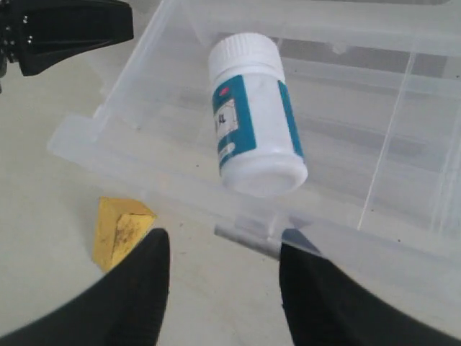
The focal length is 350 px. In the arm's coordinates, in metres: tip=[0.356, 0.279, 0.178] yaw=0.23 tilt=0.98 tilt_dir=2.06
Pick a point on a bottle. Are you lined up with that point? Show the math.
Bottle: pixel (252, 116)
Where the gripper would land if lowered straight down: (311, 328)
Offset right in the picture: about 0.018 m (measured parallel to the ground, though from here the point appears left of the landing spot)
Offset up in the picture: about 0.033 m
Picture right, in the arm's axes = (cos(yaw), sin(yaw)) = (cos(0.23), sin(0.23)) = (0.974, 0.228)
Picture up, in the arm's axes = (-sin(yaw), cos(yaw)) = (-0.228, 0.974)
Move = offset right * picture right + offset up * picture up = 0.018 * (0.974, 0.228) + 0.033 * (-0.228, 0.974) = (0.010, 0.036) m
Target = tip + move = (0.356, 0.279) + (0.010, 0.036) = (0.366, 0.315) m
Distance to move = sqrt(0.010^2 + 0.036^2) = 0.037 m
Lined up (within 0.02 m)? 0.037 >= 0.02, so no
